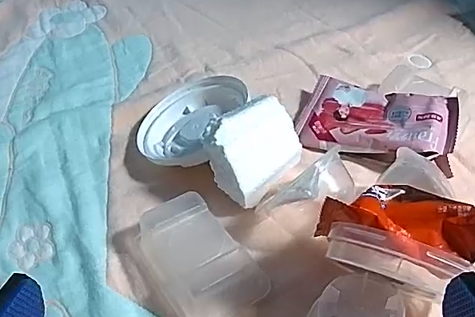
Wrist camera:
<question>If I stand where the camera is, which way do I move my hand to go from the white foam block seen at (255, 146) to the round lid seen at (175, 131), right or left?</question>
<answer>left</answer>
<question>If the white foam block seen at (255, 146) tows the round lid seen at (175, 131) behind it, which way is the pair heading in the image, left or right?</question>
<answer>right</answer>
